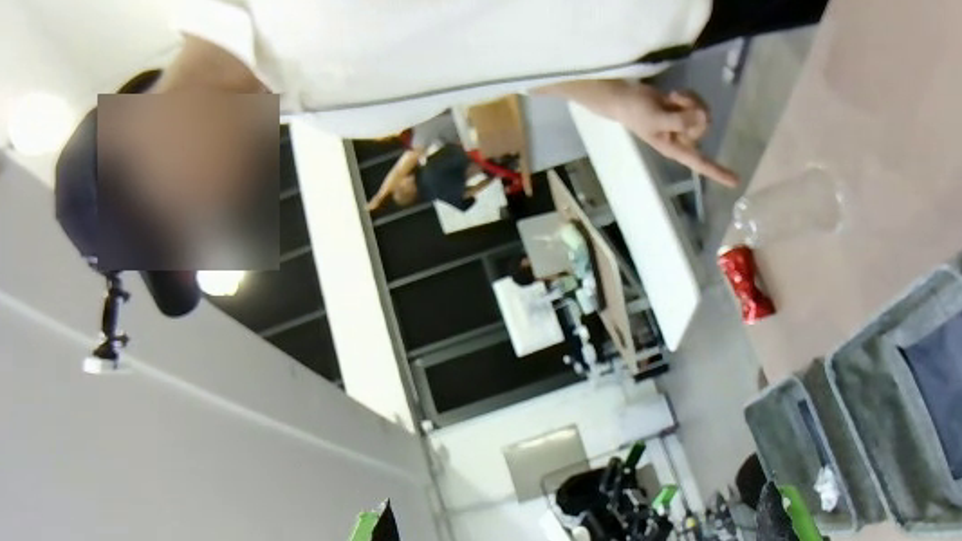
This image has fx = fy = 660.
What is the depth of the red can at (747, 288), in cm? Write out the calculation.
True size: about 12.0 cm
Opposite edges: (730, 246), (760, 318)
Size in pixels = sqrt((760 - 730)^2 + (318 - 246)^2) = 78 px
Depth = focal length * true size / size in pixels = 660 * 12.0 / 78 = 101.5 cm
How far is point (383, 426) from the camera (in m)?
4.801
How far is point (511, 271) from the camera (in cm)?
561.8
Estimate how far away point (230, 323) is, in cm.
297.4
